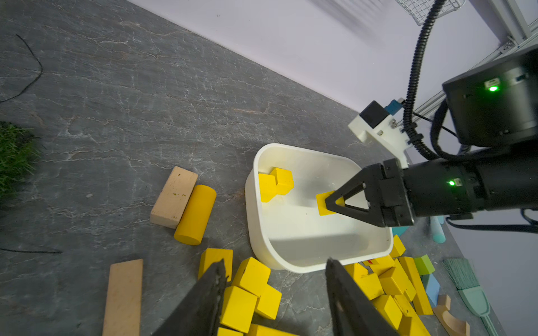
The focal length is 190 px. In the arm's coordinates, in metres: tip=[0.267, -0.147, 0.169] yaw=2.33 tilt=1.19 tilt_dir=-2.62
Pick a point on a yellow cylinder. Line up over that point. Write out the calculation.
Yellow cylinder: pixel (195, 214)
Where the gripper would land: (198, 298)
Gap right in the picture: about -0.026 m
Gap up in the picture: about 0.073 m
Picture right, in the arm's axes = (cos(yaw), sin(yaw)) = (cos(2.33), sin(2.33)) = (-0.688, 0.725)
Picture up, in the arm's axes = (-sin(yaw), cos(yaw)) = (-0.725, -0.688)
Move = gap right * picture right + gap up * picture up = -0.026 * (-0.688, 0.725) + 0.073 * (-0.725, -0.688) = (-0.035, -0.069) m
Goal = tip + move = (0.267, -0.147) + (-0.035, -0.069) = (0.232, -0.216) m
Distance to move = sqrt((-0.035)^2 + (-0.069)^2) = 0.077 m
Lined up already (within 0.02 m)? 0.077 >= 0.02, so no
